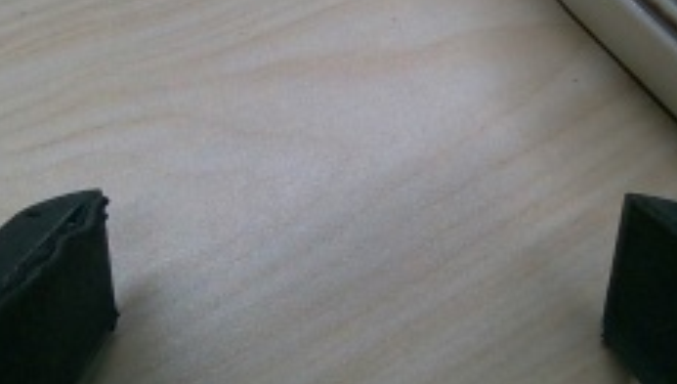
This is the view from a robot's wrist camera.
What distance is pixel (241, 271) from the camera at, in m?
0.104 m.
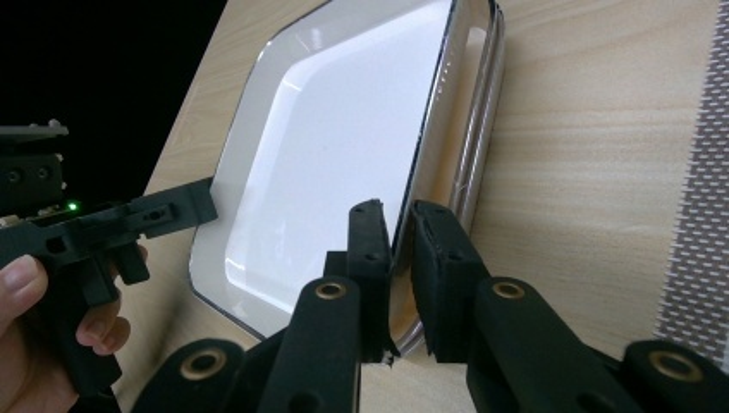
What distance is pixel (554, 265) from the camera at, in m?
0.114 m.
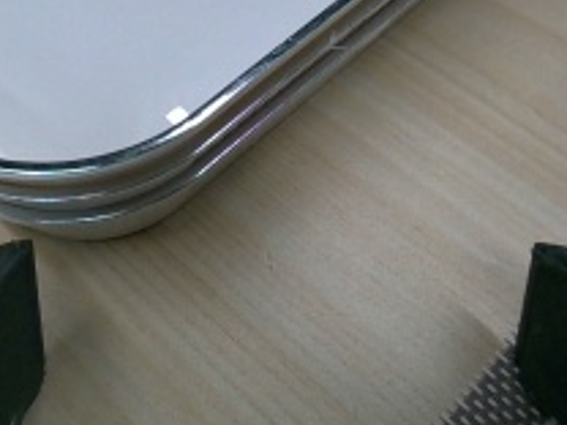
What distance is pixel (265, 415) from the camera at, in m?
0.097 m.
